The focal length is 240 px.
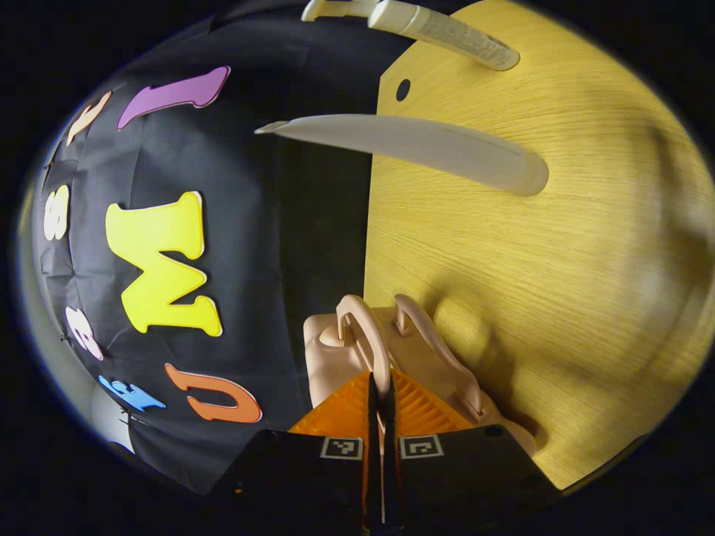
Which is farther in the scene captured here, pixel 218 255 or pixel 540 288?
pixel 218 255

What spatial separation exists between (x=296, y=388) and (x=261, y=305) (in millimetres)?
315

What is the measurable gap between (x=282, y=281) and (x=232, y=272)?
0.118 metres

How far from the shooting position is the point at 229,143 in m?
0.384

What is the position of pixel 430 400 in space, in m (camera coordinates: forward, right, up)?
(0.094, 0.033, -0.073)

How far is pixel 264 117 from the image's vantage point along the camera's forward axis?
381mm

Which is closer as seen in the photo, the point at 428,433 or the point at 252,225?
the point at 428,433

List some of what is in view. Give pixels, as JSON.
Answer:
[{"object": "small pink suitcase", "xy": [334, 345]}, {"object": "white pump bottle", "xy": [441, 36]}, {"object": "wooden table", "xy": [564, 246]}, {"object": "white tube", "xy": [430, 147]}]

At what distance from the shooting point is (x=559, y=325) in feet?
0.315

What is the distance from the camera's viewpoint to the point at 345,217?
0.489 meters

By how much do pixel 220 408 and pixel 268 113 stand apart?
3.203ft

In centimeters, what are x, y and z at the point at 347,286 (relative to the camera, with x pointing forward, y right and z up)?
(53.6, -2.3, -4.7)

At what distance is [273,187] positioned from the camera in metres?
0.437

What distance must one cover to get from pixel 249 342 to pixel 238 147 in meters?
0.519

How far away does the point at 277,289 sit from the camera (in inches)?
19.91

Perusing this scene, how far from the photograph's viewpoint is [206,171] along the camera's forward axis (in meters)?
0.389

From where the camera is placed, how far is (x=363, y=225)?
0.501m

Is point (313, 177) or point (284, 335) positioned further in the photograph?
point (284, 335)
